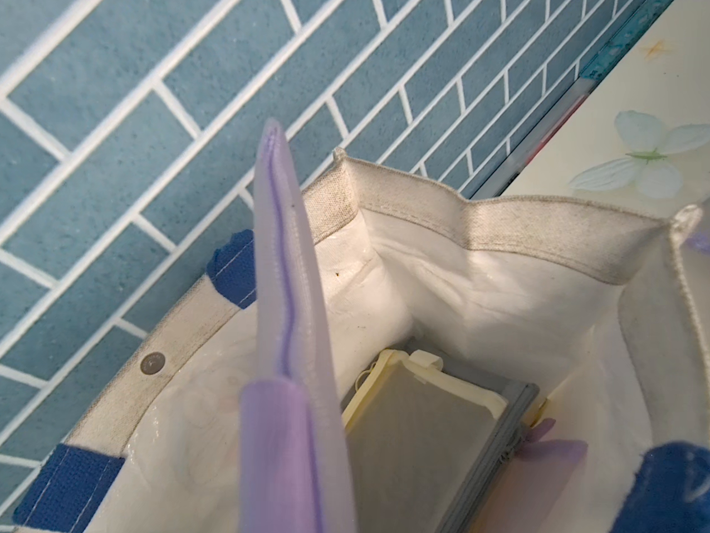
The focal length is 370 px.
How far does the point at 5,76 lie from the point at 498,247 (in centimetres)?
23.6

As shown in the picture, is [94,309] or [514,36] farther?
[514,36]

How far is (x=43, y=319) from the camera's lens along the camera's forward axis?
214 millimetres

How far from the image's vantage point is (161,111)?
0.21 m

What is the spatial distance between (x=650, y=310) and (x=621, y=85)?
1.394 ft

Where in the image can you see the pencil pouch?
(289, 302)

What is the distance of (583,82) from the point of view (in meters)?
0.49

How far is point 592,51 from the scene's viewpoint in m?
0.49

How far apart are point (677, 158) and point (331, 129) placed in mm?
336

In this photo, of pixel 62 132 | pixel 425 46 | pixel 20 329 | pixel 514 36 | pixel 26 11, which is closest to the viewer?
pixel 26 11

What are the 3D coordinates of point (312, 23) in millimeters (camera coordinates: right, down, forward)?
(-29, -146, 247)

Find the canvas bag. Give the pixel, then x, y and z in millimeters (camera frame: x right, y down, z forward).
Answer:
[514, 232], at (65, -12, 164)

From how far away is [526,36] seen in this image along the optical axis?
395 mm

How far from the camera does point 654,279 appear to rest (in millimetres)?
135

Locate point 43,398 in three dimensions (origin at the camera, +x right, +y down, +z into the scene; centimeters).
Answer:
(-21.7, 8.5, 23.4)

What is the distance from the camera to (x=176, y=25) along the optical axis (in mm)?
198

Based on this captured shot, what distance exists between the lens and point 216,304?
0.664 ft

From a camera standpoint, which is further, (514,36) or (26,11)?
(514,36)

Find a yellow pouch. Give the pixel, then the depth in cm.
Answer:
[422, 416], 26.8 cm

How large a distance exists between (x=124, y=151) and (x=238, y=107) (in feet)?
0.24
